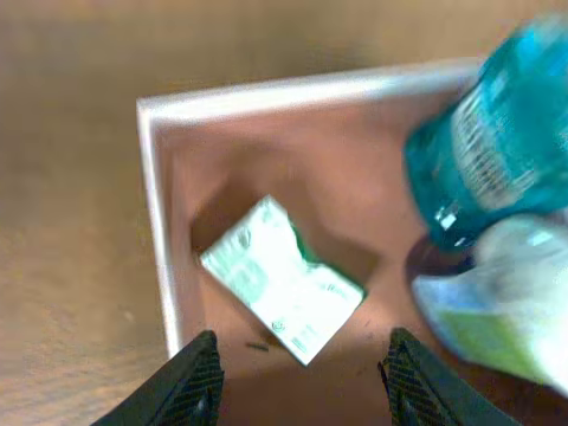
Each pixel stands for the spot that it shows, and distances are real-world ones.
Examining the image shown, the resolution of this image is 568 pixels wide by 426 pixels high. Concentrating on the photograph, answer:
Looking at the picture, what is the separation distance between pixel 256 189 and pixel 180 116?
0.303 ft

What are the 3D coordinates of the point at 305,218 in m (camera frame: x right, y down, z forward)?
(0.015, 0.004, 0.259)

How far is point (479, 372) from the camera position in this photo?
0.798 ft

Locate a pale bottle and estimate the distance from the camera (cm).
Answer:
(531,309), 14.5 cm

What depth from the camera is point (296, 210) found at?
260mm

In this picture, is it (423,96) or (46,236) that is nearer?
(423,96)

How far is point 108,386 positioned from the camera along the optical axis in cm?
23.1

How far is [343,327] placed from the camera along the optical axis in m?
0.246

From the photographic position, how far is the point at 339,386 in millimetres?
238

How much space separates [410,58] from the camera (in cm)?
29.3

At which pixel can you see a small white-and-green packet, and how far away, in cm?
[281,278], 21.9 cm

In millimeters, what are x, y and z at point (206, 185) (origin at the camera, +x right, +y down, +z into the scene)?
(-51, -19, 260)

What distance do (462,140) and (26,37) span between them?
296 millimetres

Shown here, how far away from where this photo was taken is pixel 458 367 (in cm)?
24.4

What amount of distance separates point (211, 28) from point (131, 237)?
16.2 cm

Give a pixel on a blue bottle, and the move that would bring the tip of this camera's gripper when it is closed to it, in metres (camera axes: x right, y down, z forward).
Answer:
(520, 141), offset (0.094, -0.064, 0.060)

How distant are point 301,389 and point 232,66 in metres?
0.225

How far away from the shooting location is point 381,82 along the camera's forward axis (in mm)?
189

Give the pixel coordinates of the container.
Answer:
(153, 213)

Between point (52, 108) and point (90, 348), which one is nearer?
point (90, 348)

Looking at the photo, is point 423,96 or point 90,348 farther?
point 90,348
